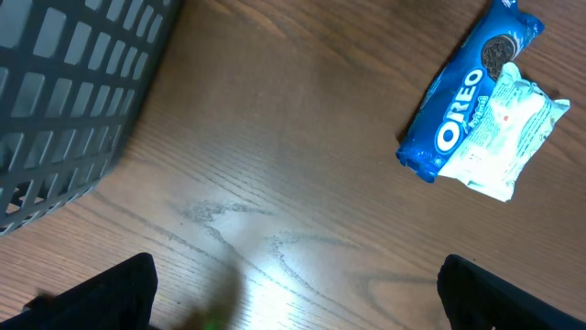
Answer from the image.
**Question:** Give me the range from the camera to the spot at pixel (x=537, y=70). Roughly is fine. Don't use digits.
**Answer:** thirty-two centimetres

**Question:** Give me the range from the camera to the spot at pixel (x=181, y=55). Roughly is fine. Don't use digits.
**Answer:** thirty-two centimetres

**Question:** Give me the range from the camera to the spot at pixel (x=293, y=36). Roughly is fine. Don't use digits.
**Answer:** thirty-one centimetres

